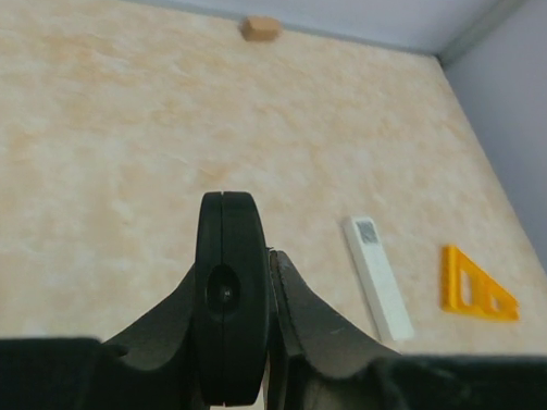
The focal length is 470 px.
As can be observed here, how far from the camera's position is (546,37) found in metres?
0.803

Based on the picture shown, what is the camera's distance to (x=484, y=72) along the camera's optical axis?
35.29 inches

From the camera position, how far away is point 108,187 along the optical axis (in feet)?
1.492

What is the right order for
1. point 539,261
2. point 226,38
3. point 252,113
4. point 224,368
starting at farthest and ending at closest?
point 539,261 → point 226,38 → point 252,113 → point 224,368

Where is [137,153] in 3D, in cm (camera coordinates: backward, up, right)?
(-48.9, 5.4, -14.4)

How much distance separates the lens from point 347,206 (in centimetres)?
61.1

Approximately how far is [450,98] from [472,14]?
15.7 cm

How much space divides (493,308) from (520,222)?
231 mm

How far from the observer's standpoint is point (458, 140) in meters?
0.816

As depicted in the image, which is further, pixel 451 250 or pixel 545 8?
pixel 545 8

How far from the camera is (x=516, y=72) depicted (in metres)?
0.848

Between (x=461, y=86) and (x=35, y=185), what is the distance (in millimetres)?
810

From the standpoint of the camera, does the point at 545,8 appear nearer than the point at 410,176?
No

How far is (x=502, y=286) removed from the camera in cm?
69.6

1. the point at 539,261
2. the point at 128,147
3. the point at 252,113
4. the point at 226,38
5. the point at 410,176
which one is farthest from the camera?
the point at 539,261

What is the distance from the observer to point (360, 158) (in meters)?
0.667

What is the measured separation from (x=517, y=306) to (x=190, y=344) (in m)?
0.686

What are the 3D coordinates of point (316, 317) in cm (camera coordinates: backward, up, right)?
(-9.9, -2.3, 0.9)

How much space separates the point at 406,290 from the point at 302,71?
34.0 centimetres

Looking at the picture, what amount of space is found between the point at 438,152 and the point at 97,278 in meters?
0.575

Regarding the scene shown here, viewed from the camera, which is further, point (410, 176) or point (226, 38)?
point (410, 176)

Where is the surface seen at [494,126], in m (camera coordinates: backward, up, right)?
(-0.883, 0.144, 0.403)

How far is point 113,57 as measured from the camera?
530 mm
